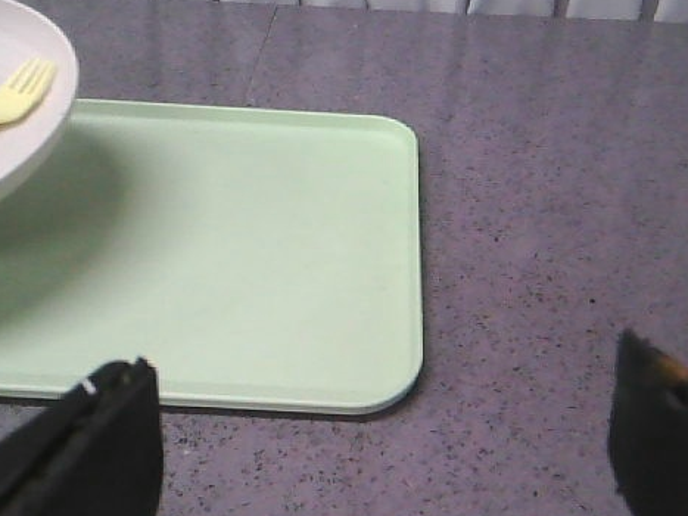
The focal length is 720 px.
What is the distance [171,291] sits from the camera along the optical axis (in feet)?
1.33

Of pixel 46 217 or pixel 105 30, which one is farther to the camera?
pixel 105 30

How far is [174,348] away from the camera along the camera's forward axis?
375mm

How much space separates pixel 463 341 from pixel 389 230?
3.73 inches

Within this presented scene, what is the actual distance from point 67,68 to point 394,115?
243mm

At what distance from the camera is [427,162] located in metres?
0.51

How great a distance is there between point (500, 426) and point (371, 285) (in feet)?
0.36

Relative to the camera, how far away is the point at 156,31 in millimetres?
663

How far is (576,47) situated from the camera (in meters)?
0.65

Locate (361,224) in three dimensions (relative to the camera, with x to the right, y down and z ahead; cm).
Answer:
(1.1, -2.1, 45.2)

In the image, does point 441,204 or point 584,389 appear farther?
point 441,204

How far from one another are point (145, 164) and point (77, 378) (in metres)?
0.18

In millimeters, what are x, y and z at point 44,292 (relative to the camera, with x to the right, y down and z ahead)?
(-162, 18, 403)

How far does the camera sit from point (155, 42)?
0.65 meters

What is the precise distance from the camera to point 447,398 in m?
0.36

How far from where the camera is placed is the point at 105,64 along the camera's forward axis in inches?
24.15

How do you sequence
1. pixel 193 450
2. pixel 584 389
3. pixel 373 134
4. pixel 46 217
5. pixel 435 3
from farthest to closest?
pixel 435 3
pixel 373 134
pixel 46 217
pixel 584 389
pixel 193 450

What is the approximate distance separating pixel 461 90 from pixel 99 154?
0.940ft

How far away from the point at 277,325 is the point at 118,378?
28.2cm

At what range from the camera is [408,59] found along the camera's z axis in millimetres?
631

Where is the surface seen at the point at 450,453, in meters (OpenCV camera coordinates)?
(0.048, 0.088, 0.334)

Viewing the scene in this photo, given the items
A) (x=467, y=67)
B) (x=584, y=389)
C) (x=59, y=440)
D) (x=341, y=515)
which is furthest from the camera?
(x=467, y=67)

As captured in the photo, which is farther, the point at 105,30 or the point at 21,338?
the point at 105,30
